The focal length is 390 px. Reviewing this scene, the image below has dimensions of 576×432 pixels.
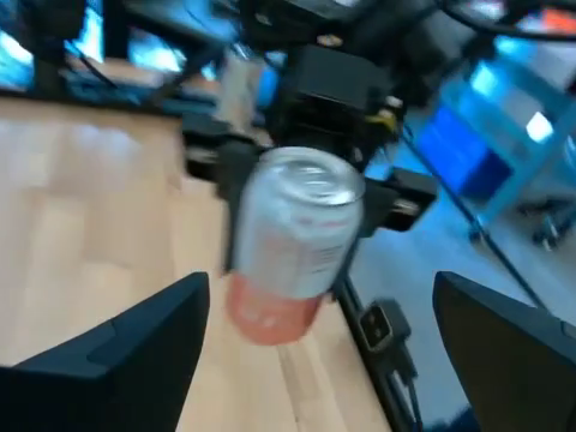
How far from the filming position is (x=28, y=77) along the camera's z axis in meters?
0.562

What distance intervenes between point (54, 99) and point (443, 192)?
237.1 cm

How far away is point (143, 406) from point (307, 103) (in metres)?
0.197

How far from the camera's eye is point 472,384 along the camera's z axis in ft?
0.285

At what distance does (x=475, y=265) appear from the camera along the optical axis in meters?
2.044

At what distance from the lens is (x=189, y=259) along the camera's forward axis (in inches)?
17.47

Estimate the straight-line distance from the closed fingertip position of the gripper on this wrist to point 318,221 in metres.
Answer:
0.076

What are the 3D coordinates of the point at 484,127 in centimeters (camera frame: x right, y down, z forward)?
(120.3, -54.1, 239.3)

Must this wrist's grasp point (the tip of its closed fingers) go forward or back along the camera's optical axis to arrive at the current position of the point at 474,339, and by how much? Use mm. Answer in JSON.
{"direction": "back", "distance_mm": 24}

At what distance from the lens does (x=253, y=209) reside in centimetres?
19.1

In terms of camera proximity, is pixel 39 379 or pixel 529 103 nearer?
pixel 39 379

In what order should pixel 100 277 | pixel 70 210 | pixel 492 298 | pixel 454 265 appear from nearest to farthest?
pixel 492 298 → pixel 100 277 → pixel 70 210 → pixel 454 265

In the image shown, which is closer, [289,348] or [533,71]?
[289,348]

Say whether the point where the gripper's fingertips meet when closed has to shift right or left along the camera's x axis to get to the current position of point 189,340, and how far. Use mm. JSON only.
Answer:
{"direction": "left", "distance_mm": 31}

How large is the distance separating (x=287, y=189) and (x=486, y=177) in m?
2.531

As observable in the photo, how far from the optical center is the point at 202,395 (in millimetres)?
340

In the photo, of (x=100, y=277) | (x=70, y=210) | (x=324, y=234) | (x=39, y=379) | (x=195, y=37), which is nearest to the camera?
(x=39, y=379)

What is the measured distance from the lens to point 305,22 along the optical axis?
0.936 feet

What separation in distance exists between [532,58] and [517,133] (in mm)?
469

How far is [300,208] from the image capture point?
0.181 metres

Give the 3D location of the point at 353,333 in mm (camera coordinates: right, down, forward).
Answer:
(74, 133, 441)

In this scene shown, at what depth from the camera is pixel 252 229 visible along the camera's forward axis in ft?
0.641

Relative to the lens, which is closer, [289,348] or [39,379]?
[39,379]

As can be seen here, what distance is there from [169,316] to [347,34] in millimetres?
263

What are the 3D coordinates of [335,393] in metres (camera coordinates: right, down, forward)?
(0.047, 0.175, 0.382)

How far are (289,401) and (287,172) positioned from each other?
0.860 ft

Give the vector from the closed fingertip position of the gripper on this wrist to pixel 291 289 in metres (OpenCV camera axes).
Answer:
(-0.007, 0.020, 0.100)
